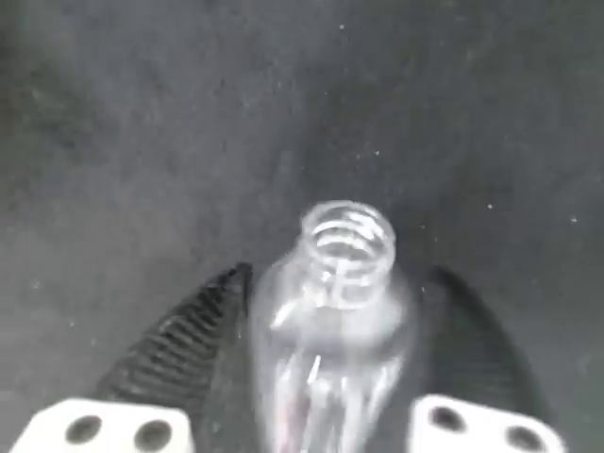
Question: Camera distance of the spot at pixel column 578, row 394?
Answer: That's 17.7 centimetres.

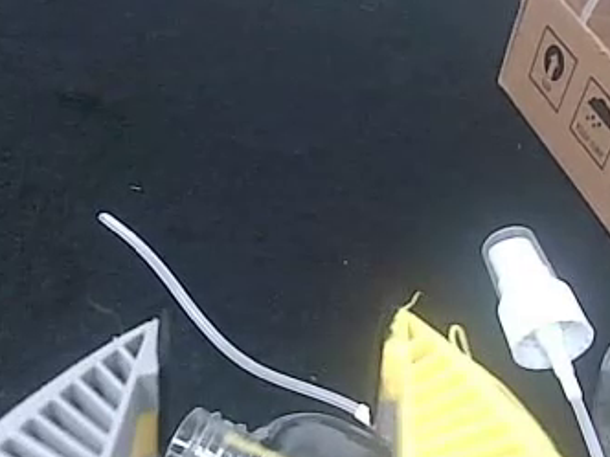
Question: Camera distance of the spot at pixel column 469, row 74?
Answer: That's 36.8 centimetres.

